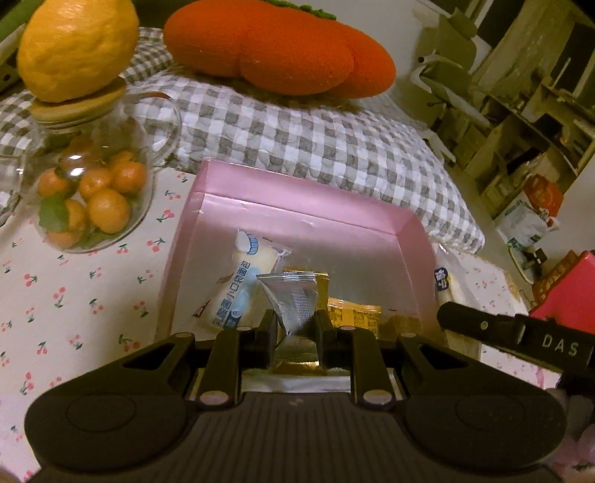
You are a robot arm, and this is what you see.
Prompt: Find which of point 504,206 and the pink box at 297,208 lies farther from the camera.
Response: Point 504,206.

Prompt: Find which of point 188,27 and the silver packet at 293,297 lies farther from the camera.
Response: Point 188,27.

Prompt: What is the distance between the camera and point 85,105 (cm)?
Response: Around 12.5 cm.

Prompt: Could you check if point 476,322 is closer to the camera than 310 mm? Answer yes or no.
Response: Yes.

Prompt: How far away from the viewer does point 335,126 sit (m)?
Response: Around 0.334 m.

